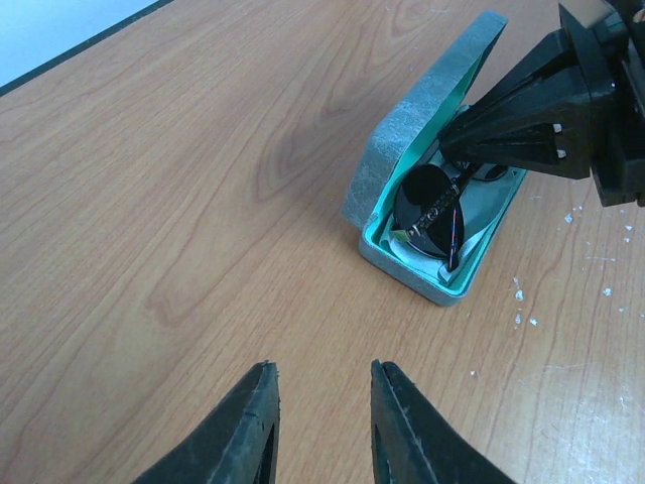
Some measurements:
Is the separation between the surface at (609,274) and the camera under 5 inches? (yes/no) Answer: No.
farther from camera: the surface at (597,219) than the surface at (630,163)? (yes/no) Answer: Yes.
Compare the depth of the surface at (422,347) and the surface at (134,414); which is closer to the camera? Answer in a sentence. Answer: The surface at (134,414) is closest.
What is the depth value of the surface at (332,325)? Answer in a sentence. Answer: The surface at (332,325) sits about 8 inches away.
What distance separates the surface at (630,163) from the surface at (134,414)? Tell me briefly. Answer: Close to 10 inches.
